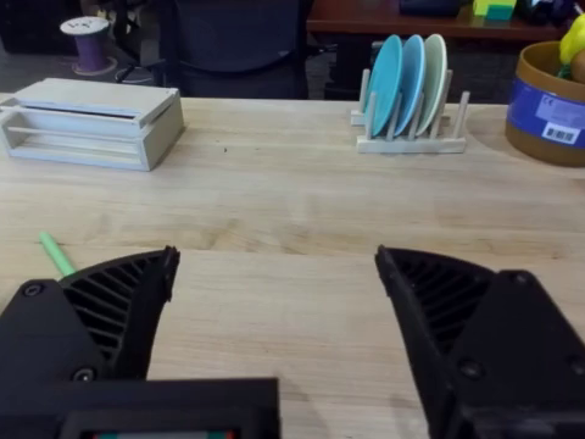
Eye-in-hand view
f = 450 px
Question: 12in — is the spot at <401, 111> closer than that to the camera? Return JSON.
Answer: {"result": false}

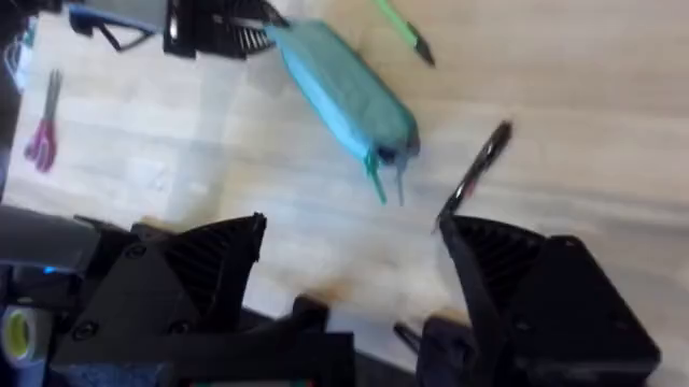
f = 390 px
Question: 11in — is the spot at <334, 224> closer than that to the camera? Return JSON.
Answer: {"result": false}

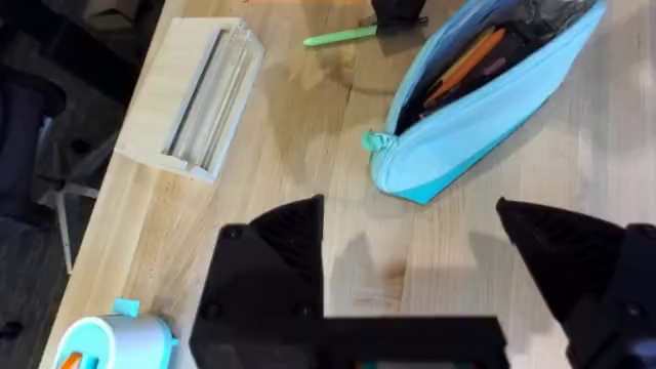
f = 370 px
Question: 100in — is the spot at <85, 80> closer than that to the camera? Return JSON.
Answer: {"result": true}

